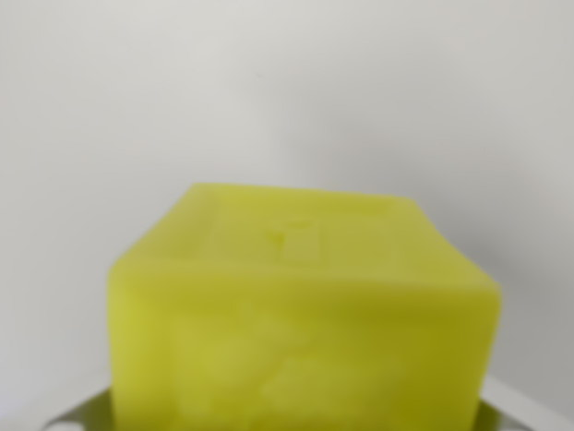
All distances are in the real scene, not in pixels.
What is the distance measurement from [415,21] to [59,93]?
20.1 centimetres

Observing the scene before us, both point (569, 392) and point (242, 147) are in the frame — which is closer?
point (242, 147)

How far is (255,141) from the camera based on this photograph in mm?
273

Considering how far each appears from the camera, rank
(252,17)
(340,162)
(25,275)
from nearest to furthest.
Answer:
(252,17) < (340,162) < (25,275)

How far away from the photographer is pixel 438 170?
276mm

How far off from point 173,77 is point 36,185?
0.10 metres

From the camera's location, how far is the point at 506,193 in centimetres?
28.0

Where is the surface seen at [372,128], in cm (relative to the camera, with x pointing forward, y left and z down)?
(27.0, -4.9, -5.0)

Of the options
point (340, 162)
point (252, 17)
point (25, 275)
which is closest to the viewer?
point (252, 17)

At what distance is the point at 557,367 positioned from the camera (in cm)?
31.3

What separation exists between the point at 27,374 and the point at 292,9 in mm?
289

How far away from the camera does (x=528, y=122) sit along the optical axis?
0.878 feet

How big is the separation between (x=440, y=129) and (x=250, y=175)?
0.11 meters

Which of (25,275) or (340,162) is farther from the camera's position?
(25,275)

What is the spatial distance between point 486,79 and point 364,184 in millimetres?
88

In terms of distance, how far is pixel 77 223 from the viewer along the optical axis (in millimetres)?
289

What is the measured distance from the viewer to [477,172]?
0.906 ft

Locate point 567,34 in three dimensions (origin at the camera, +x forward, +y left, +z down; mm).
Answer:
(254, -153, -99)

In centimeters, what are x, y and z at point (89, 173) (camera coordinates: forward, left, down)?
(28.0, 11.7, -2.5)

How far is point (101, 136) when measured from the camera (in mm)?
274

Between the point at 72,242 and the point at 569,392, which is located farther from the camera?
the point at 569,392

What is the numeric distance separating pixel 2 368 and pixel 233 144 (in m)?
0.22

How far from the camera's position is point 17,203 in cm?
28.5
